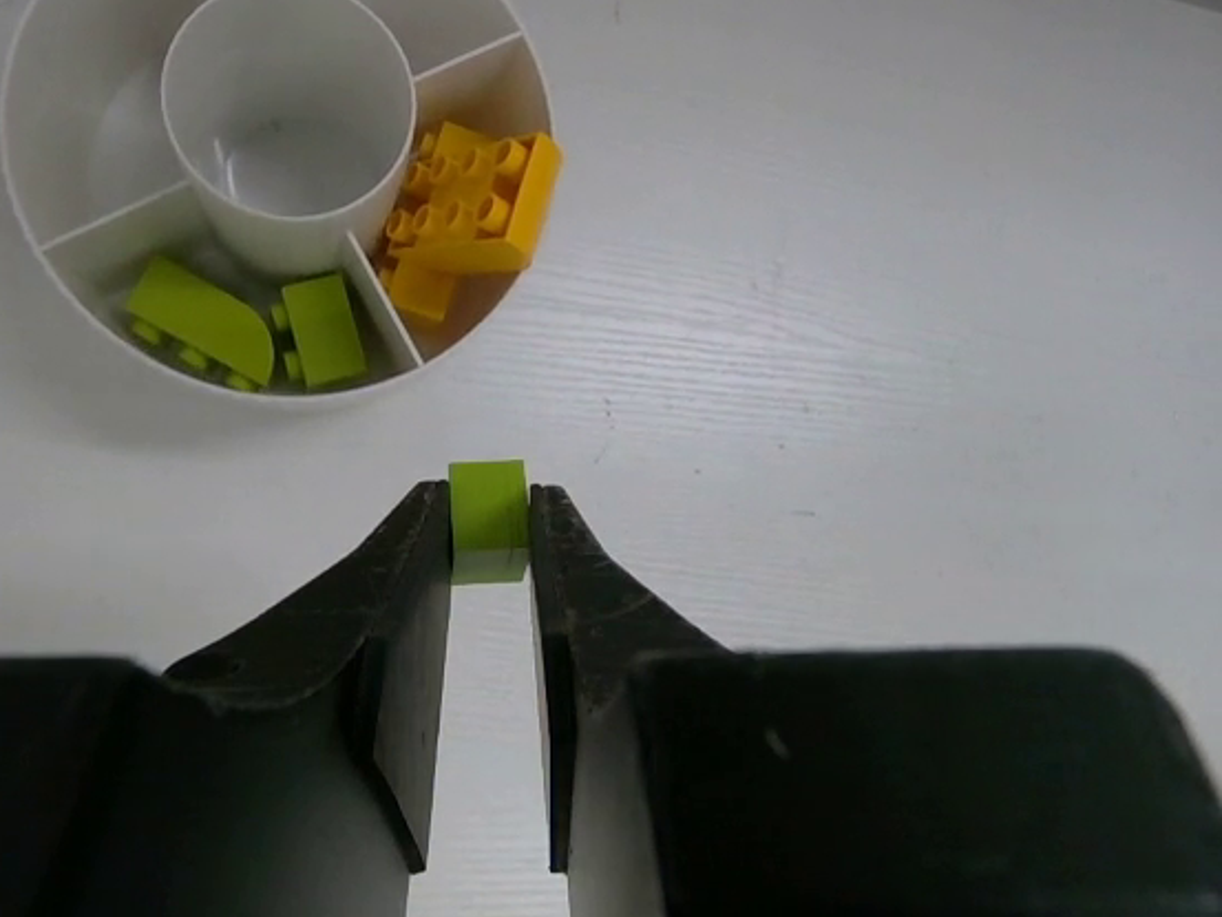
If this photo were mirrored left-to-right, would the curved lime-green brick at 173,299 then appear to the right of the small lime-green plastic brick at 487,491? Return JSON.

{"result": "yes"}

Suppose a person claims the curved lime-green brick at 173,299 is farther from the lens than the small lime-green plastic brick at 487,491. Is that person wrong or right? Return JSON.

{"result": "right"}

Suppose the curved lime-green brick at 173,299 and the small lime-green plastic brick at 487,491 swapped positions. From the camera's view, which side of the curved lime-green brick at 173,299 would the small lime-green plastic brick at 487,491 sit on, left or right? Return JSON.

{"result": "left"}

For the small lime-green plastic brick at 487,491 and the curved lime-green brick at 173,299 to be equally far from the camera by moving only the small lime-green plastic brick at 487,491, should the small lime-green plastic brick at 487,491 go toward the camera or away from the camera? Return JSON.

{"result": "away from the camera"}

